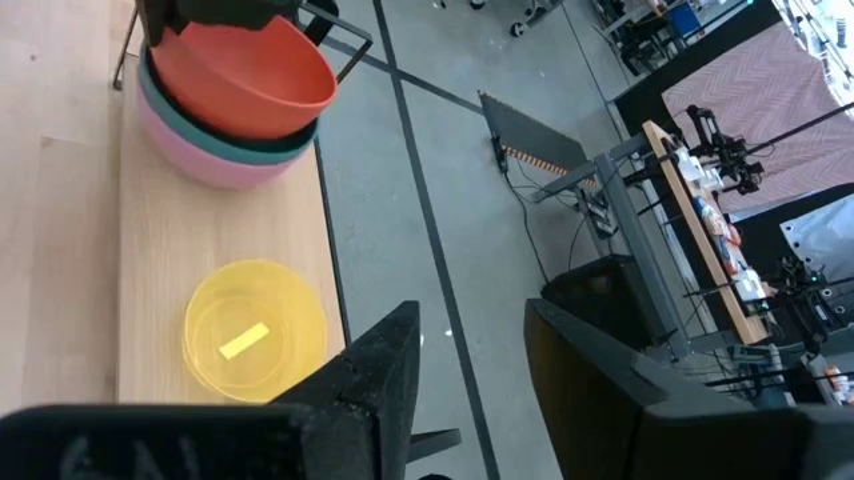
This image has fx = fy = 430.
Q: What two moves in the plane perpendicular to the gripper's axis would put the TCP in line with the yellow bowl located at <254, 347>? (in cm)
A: left: 16.7 and down: 16.5
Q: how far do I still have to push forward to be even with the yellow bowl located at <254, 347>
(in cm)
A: 22.8
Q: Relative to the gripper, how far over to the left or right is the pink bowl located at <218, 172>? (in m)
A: left: 0.187
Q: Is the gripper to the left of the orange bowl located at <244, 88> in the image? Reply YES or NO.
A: NO
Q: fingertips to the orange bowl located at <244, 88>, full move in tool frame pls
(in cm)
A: left: 14.0, up: 5.2 and forward: 22.2
